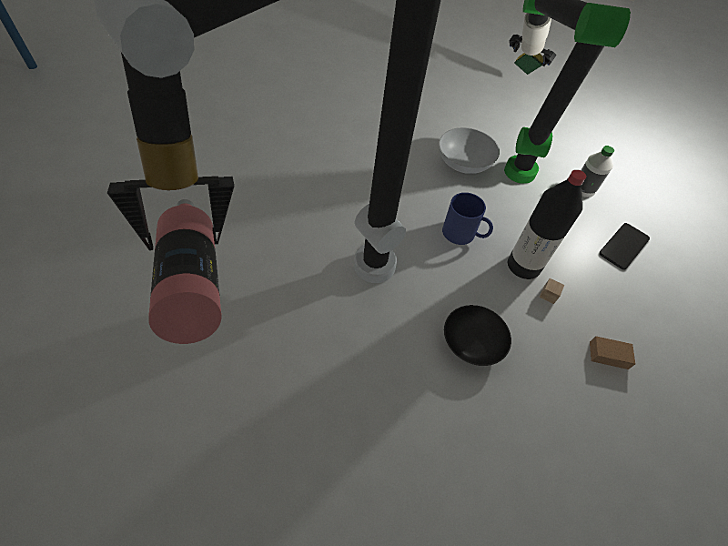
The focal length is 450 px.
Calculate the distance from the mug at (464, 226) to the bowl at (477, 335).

The real-world distance between the mug at (464, 226) and the bowl at (477, 335) is approximately 27.7 cm.

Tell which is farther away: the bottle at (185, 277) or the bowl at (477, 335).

Between the bottle at (185, 277) and the bowl at (477, 335), the more distant from the lens is the bowl.

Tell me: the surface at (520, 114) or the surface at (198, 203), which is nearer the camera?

Looking at the surface at (520, 114) and the surface at (198, 203), the camera sits closer to the surface at (198, 203).

